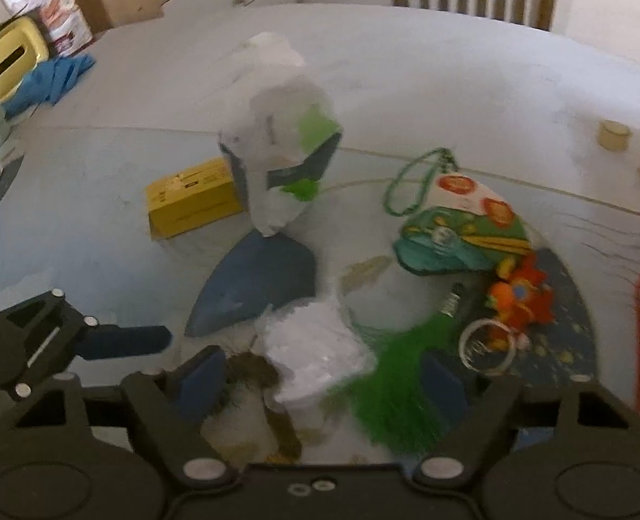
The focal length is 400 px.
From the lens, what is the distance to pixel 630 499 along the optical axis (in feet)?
0.13

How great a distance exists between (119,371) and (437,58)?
1.356 ft

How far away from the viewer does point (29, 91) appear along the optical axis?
1.665 feet

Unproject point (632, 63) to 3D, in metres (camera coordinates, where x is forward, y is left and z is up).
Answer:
(0.349, -0.395, 0.250)

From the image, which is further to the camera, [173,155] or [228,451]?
[173,155]

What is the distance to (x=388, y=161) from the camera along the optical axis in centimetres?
30.0

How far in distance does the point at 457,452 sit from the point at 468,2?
4.004ft

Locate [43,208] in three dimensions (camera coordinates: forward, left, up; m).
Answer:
(0.350, 0.292, 0.054)

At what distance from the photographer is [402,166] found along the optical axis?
29.5cm

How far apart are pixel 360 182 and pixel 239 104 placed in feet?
0.42

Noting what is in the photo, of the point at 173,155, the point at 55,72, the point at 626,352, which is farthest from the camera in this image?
the point at 55,72

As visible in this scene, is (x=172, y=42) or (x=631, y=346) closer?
(x=631, y=346)

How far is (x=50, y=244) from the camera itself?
31.6cm

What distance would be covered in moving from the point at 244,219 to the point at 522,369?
0.21m

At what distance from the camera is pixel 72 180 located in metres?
0.36

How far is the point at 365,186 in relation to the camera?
0.950 ft

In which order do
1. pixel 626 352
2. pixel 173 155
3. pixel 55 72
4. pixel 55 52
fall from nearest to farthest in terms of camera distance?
pixel 626 352
pixel 173 155
pixel 55 72
pixel 55 52

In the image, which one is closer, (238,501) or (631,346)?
(238,501)

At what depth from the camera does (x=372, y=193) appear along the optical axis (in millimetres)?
285

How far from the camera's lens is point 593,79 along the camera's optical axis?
1.097 ft

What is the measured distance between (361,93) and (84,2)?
723 mm

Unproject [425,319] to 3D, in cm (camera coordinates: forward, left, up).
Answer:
(22.4, -6.0, -3.4)

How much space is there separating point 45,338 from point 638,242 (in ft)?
1.24
